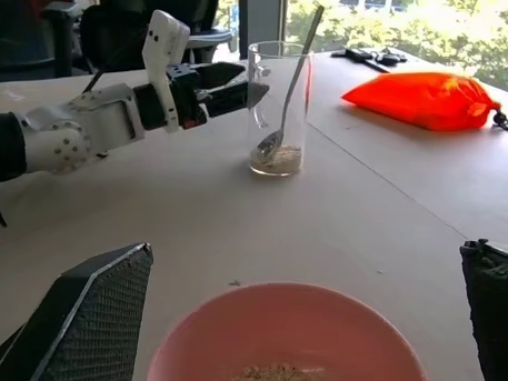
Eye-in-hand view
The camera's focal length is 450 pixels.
Which side edge of the image, left or right, would the orange pouch reach first if pushed sideways along the shortest route out?
Answer:
Right
If a curtain were drawn across the photo starting from the left edge, would the orange pouch be hidden before the centre is?
Answer:
No
